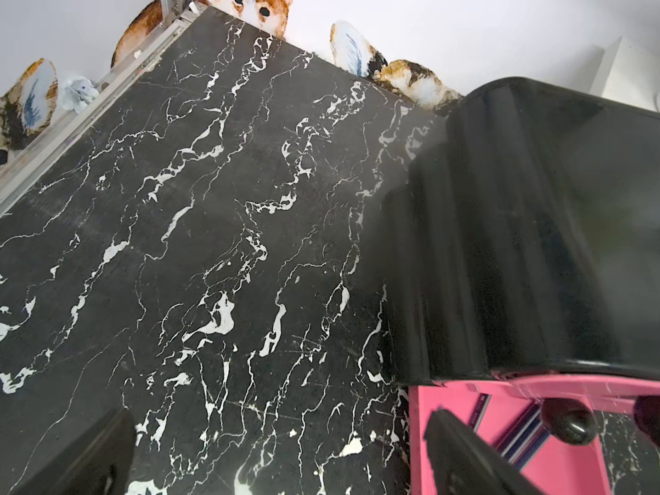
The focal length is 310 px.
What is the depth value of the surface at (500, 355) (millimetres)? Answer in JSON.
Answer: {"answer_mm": 199}
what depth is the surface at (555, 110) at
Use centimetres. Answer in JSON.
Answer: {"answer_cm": 24.1}
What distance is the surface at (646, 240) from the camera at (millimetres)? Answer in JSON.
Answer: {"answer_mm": 207}
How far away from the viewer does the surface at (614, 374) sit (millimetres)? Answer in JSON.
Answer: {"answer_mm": 168}
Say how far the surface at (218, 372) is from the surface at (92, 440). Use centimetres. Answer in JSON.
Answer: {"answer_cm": 20.8}
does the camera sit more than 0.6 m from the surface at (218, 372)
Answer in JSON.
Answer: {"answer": false}
